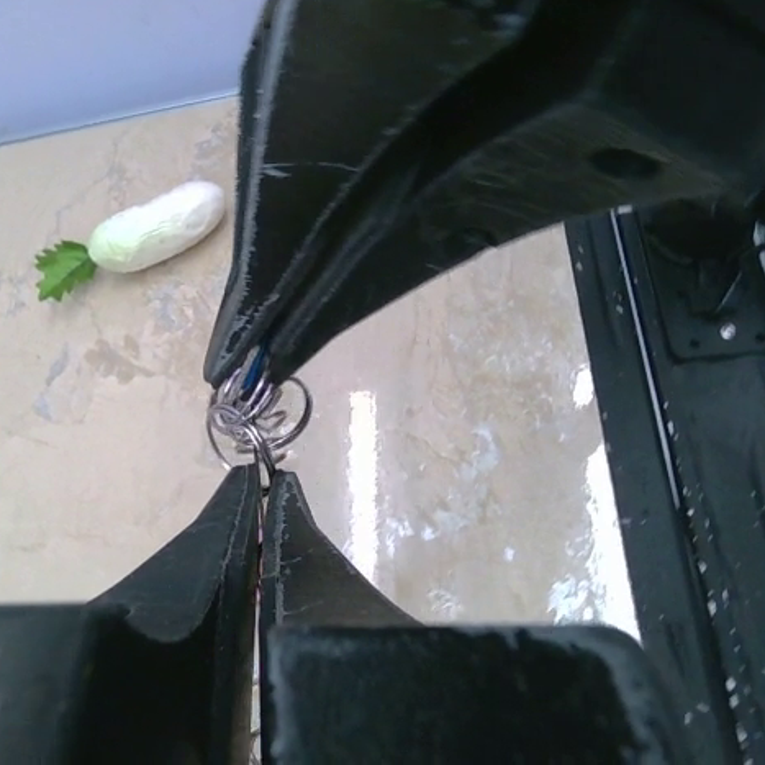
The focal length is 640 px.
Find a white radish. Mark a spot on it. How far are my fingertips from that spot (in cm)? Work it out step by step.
Where the fingertips would meet: pixel (265, 482), depth ≈ 14.8 cm
White radish: pixel (149, 233), depth ≈ 55.0 cm
Forward = object depth − fingertip depth = 55.0 − 14.8 = 40.2 cm
Right of the fingertips ≈ -12.2 cm
Down from the fingertips ≈ -14.8 cm
Total distance = √(forward² + right² + down²) = √(40.2² + (-12.2)² + (-14.8)²) = 44.5 cm
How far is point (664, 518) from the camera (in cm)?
40.8
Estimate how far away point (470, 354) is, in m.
0.483
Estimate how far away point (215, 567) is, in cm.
8.8
